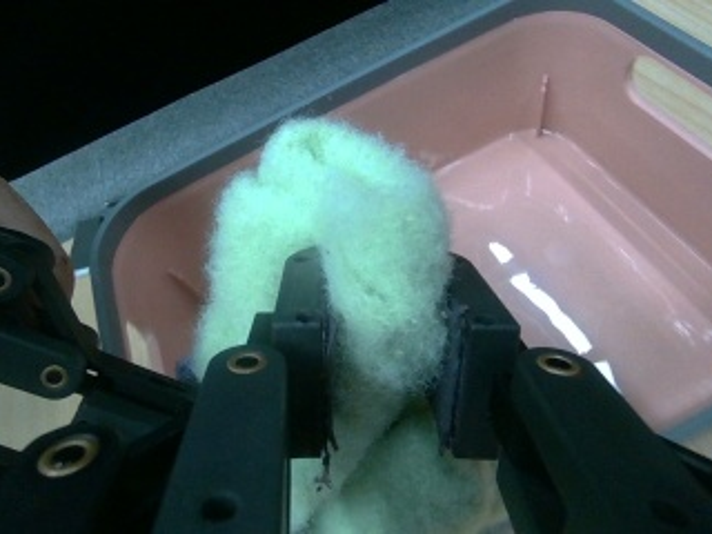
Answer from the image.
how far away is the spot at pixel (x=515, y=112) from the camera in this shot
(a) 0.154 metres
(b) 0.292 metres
b
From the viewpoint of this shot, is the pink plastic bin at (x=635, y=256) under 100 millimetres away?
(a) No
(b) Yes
a
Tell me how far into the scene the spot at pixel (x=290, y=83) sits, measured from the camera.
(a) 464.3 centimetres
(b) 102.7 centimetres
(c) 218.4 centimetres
b
